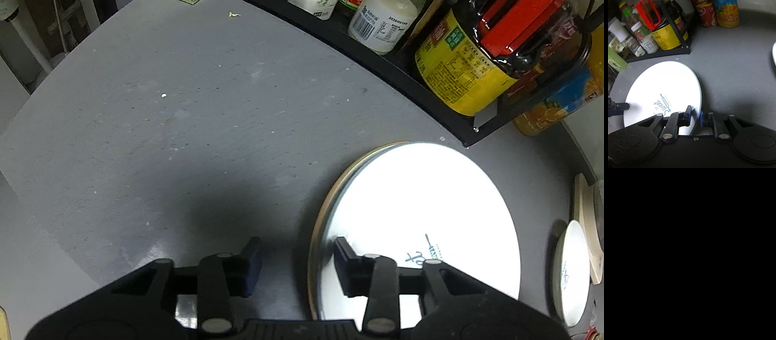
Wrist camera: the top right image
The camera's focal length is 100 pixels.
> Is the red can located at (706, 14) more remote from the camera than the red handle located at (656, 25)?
Yes
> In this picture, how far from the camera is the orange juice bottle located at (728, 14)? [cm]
Estimated at 22.4cm.
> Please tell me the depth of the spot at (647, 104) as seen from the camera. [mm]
Somewhere near 207mm.
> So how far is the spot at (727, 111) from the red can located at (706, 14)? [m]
Somewhere around 0.306m.
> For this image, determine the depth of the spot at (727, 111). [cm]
Looks like 17.3cm.
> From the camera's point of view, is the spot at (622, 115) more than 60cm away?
No
